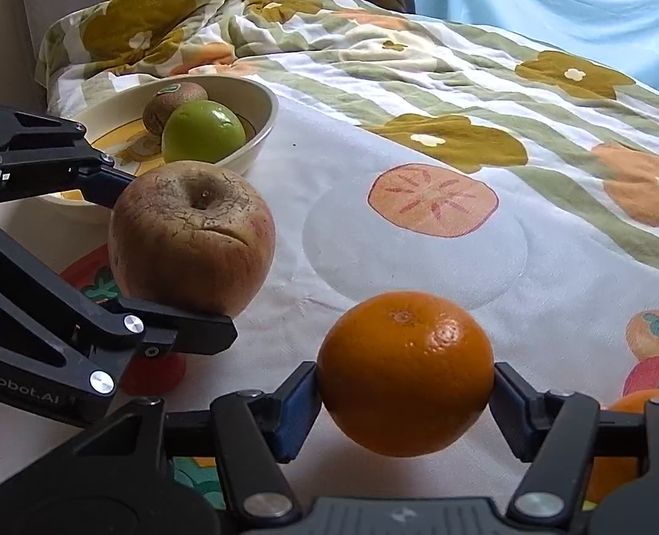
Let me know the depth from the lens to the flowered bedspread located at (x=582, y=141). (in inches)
Roughly 27.8 in.
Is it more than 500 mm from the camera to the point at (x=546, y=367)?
No.
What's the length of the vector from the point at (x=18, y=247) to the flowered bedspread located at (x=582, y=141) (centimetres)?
Roughly 82.3 cm.
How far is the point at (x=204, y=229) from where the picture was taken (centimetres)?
Roughly 16.1 cm.
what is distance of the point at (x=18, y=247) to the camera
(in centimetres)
Roughly 12.2 cm.
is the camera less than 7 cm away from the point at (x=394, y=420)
No.
